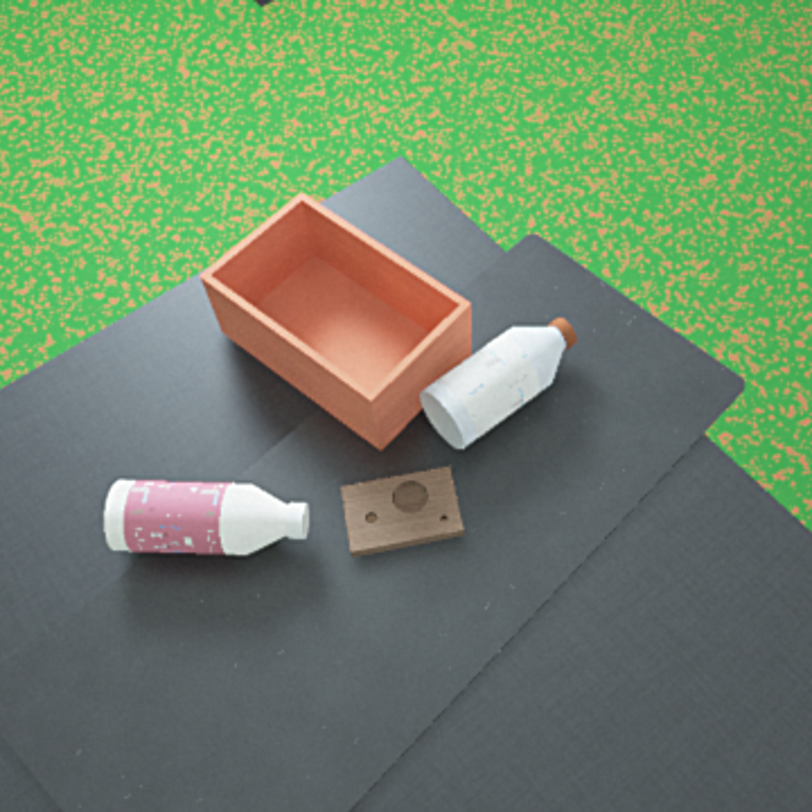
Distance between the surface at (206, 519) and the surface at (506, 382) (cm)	28.6
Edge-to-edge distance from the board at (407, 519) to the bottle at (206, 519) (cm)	3.2
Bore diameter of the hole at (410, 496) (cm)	3.3
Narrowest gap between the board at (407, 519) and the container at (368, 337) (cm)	3.5
